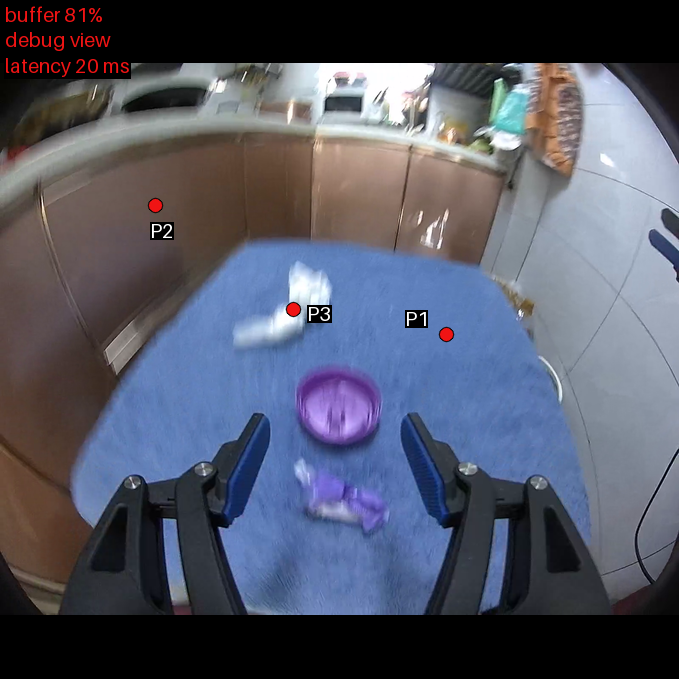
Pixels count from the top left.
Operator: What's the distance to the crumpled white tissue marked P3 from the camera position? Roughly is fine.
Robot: approximately 14 inches
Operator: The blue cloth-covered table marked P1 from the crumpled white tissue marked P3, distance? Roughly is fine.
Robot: approximately 9 inches
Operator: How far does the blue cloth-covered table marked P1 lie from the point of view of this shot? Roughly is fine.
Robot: approximately 15 inches
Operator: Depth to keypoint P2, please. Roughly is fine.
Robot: approximately 14 inches
